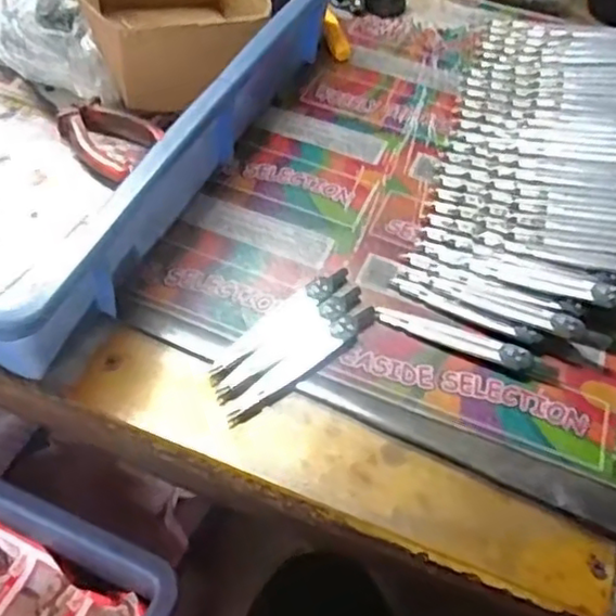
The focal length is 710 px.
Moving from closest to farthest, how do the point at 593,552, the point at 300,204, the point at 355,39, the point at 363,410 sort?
the point at 593,552
the point at 363,410
the point at 300,204
the point at 355,39

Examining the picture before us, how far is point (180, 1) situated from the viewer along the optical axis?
630 millimetres

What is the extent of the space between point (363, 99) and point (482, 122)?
0.10 metres

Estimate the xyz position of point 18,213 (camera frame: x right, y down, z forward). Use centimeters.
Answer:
(-19.0, -6.2, 45.8)

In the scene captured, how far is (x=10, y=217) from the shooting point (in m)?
0.46

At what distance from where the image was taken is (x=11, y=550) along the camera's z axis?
19.10 inches

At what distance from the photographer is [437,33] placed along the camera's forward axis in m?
0.66

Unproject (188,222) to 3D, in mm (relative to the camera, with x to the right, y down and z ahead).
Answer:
(-81, -57, 474)

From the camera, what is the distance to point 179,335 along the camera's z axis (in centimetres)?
41.1

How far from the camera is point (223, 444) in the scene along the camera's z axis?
371mm

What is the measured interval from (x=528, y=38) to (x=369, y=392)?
403 mm

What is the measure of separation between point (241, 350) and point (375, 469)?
0.10 m

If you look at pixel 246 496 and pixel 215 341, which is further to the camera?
pixel 215 341

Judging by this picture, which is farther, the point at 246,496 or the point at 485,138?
the point at 485,138

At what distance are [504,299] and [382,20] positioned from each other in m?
0.34

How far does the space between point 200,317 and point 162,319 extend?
22 mm

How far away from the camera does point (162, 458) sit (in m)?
0.38

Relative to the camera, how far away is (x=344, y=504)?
14.14 inches

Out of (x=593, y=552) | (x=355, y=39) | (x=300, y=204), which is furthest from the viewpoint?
(x=355, y=39)

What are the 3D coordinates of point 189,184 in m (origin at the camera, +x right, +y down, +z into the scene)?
(-0.078, -0.080, 0.459)

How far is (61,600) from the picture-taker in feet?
1.55

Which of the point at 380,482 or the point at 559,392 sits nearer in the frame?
the point at 380,482

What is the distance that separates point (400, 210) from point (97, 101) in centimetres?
23.7
